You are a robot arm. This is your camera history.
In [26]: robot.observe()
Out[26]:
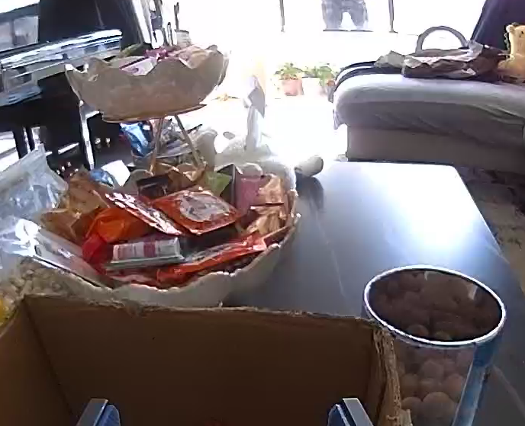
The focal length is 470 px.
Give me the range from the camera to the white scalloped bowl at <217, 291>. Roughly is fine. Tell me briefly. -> Depth: 39 cm.
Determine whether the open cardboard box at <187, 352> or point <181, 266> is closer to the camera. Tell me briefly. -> Going with the open cardboard box at <187, 352>.
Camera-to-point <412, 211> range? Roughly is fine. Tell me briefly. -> Looks like 75 cm.
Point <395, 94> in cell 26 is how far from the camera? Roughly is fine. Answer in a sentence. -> The depth is 170 cm.
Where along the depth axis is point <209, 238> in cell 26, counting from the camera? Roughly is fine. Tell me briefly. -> Estimated at 48 cm.
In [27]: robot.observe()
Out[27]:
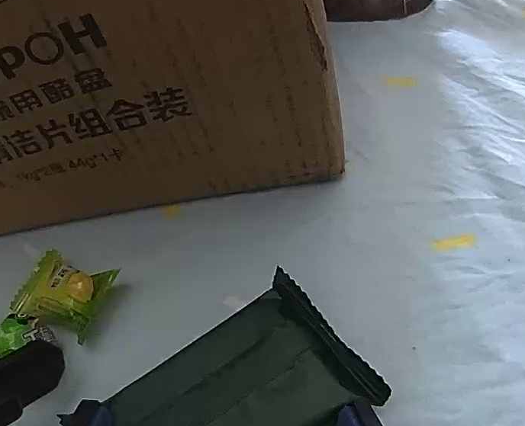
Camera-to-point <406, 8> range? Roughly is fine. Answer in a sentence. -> The camera is 26 cm from point <406, 8>.
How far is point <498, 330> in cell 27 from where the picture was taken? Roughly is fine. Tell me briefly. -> Somewhere near 13 cm.
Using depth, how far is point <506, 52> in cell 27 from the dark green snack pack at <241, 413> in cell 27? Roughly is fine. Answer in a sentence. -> They're about 22 cm apart.
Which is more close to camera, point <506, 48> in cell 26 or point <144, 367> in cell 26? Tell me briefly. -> Looks like point <144, 367> in cell 26.
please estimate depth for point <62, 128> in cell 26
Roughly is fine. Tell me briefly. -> 192 cm or so.
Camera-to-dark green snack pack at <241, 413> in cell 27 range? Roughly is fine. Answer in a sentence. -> I'd estimate 12 cm.
